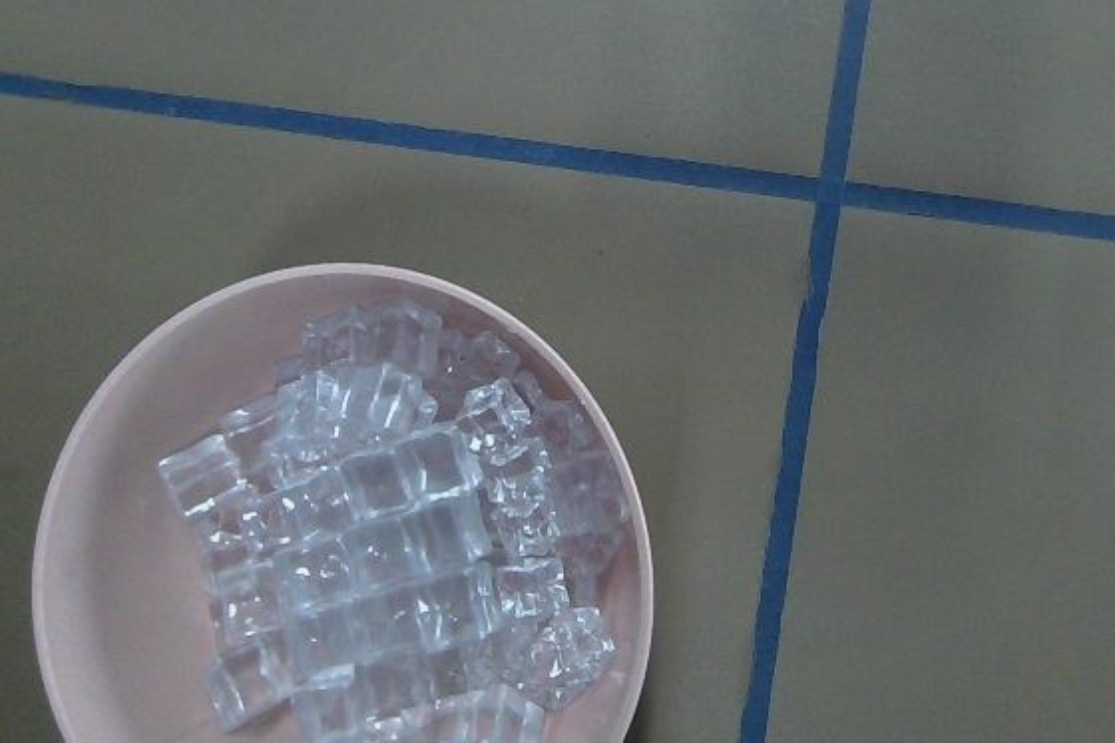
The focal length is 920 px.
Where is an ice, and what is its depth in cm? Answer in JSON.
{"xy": [202, 473], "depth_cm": 34.3}
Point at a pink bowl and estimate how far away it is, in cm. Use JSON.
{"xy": [122, 614], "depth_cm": 32.4}
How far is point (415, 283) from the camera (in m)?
0.296
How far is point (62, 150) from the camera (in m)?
0.415
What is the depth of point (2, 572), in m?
0.401
